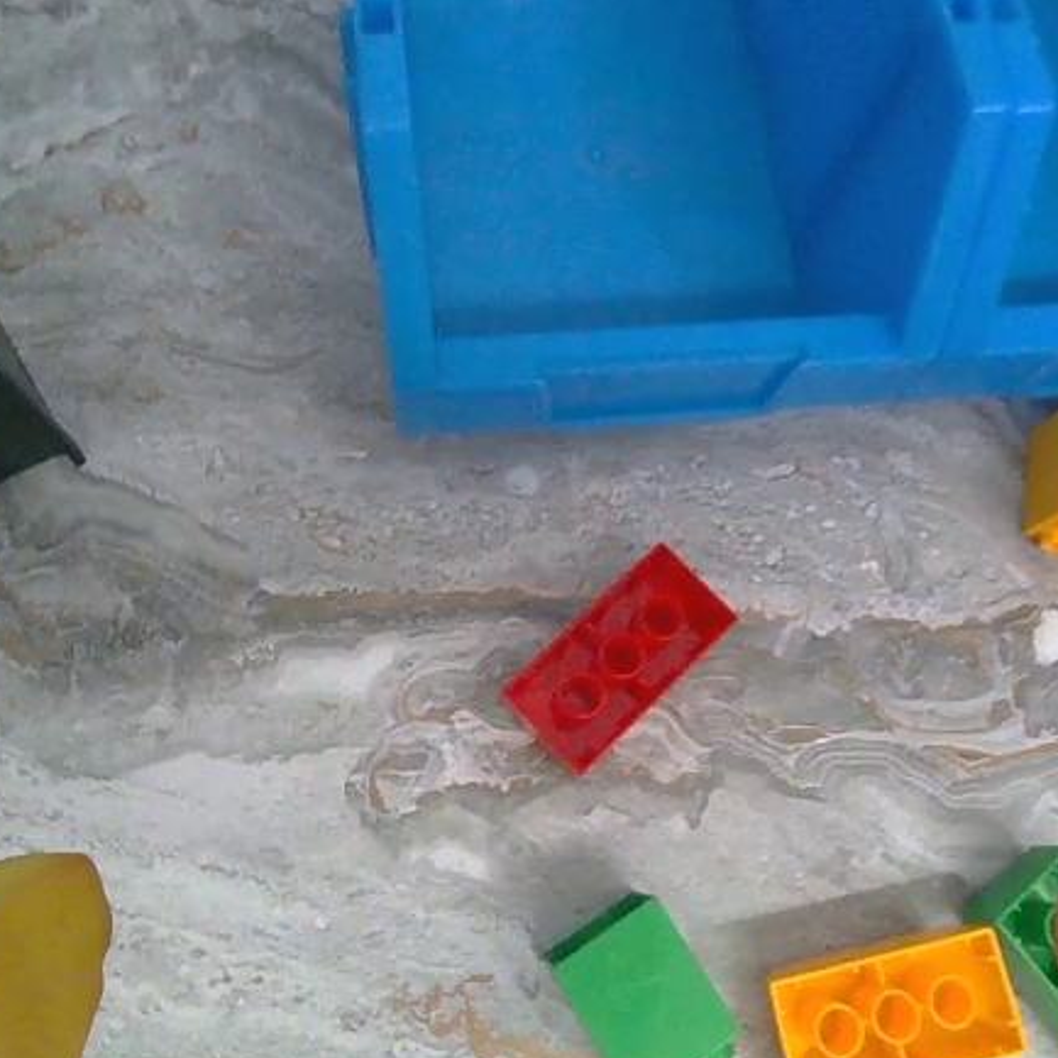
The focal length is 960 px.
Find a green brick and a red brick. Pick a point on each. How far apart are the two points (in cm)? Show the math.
Green brick: pixel (643, 1000), depth ~ 23.3 cm
Red brick: pixel (619, 656), depth ~ 27.2 cm
Gap across the image ~ 8.0 cm
Depth gap = 27.2 - 23.3 = 3.9 cm
Distance = sqrt(gap across the image**2 + depth gap**2) = sqrt(8.0**2 + 3.9**2) = 8.9 cm
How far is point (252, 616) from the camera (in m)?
0.284
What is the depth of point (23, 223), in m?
0.315
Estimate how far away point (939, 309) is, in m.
0.260
